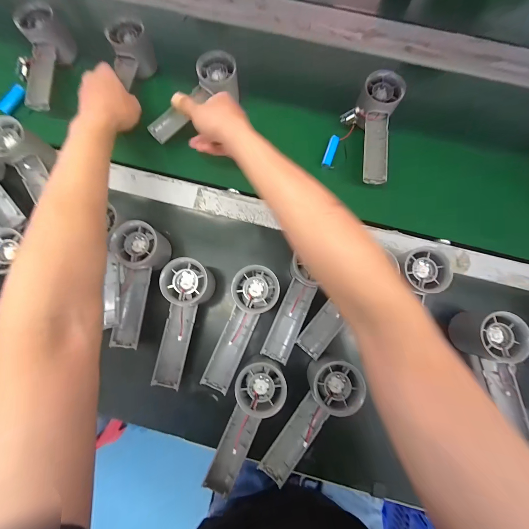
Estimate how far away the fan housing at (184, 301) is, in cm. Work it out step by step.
Opposite edges: (196, 260), (151, 384)
Actual span ≈ 17.0 cm
Span in the image = √((196 - 151)² + (384 - 260)²) = 132 px
Focal length ≈ 240 px
Distance = focal length × actual span / span in the image = 240 × 17.0 / 132 = 30.9 cm
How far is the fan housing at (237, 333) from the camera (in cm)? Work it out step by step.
Opposite edges: (267, 267), (208, 387)
Actual span ≈ 16.5 cm
Span in the image = √((267 - 208)² + (387 - 267)²) = 134 px
Distance = focal length × actual span / span in the image = 240 × 16.5 / 134 = 29.6 cm
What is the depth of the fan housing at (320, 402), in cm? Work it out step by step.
Opposite edges: (344, 360), (280, 486)
Actual span ≈ 16.5 cm
Span in the image = √((344 - 280)² + (486 - 360)²) = 141 px
Distance = focal length × actual span / span in the image = 240 × 16.5 / 141 = 28.1 cm
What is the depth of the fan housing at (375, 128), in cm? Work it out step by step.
Opposite edges: (388, 70), (365, 183)
Actual span ≈ 17.4 cm
Span in the image = √((388 - 365)² + (183 - 70)²) = 115 px
Distance = focal length × actual span / span in the image = 240 × 17.4 / 115 = 36.3 cm
